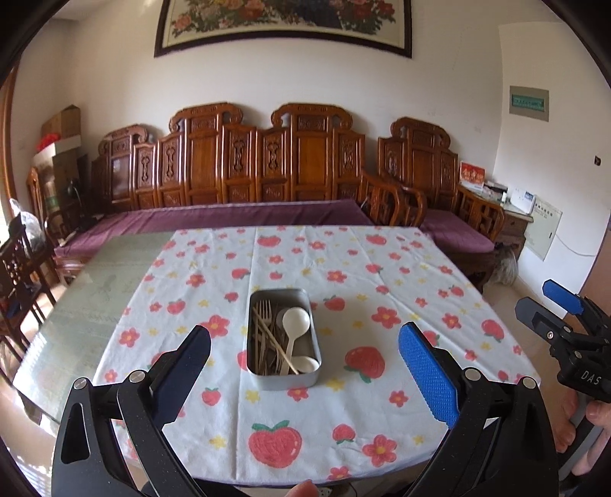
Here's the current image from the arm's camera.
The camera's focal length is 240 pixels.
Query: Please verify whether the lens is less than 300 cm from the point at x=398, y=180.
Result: yes
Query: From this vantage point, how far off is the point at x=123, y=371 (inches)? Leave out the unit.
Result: 12.9
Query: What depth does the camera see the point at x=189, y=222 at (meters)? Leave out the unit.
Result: 1.161
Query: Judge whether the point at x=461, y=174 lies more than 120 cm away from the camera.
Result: yes
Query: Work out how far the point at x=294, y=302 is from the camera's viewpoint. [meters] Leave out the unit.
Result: 0.514
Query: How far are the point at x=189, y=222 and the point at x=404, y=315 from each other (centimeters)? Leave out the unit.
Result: 113.1
